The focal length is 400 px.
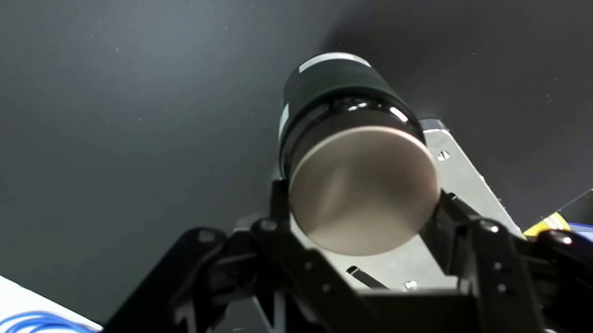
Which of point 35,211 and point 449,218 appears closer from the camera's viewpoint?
point 449,218

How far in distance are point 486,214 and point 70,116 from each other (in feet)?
1.162

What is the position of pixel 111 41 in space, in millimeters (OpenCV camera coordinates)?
(-139, -94, 290)

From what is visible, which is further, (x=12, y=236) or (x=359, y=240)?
(x=12, y=236)

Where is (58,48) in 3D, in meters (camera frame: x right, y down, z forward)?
(-0.181, -0.091, 0.295)

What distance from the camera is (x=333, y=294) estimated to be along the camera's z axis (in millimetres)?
87

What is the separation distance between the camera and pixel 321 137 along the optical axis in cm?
14.2

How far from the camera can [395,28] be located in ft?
0.897

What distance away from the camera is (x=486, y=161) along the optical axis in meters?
0.323

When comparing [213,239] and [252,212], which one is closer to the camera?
[213,239]

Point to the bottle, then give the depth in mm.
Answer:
(360, 154), 141 mm

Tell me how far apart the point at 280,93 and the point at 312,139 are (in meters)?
0.164

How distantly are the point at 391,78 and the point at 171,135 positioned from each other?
0.183m

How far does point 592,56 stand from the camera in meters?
0.277

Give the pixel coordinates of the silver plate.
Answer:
(462, 176)

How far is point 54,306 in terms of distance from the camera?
0.480 meters

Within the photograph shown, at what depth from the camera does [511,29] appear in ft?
0.886

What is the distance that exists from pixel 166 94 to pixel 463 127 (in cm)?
23.4

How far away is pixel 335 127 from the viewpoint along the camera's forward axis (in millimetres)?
142
